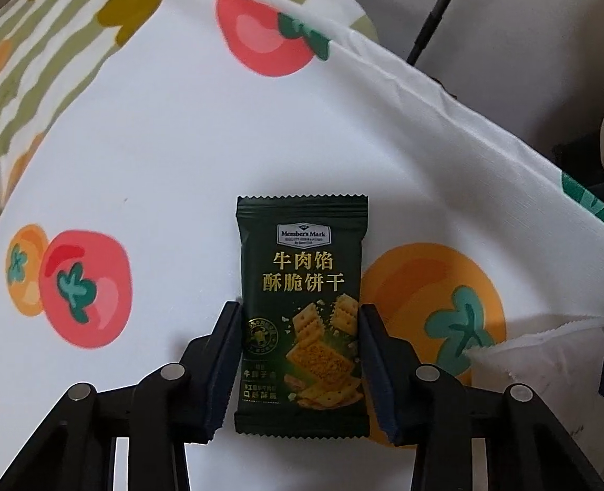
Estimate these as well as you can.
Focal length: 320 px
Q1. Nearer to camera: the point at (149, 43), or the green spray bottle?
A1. There isn't a green spray bottle in this view.

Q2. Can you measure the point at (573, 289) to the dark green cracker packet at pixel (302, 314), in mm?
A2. 106 millimetres

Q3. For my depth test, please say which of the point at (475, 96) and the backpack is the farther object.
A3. I'd need a view that shows the backpack, and this one doesn't.

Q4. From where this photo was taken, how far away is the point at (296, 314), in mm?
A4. 114 millimetres

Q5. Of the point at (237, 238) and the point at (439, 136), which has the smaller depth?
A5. the point at (439, 136)

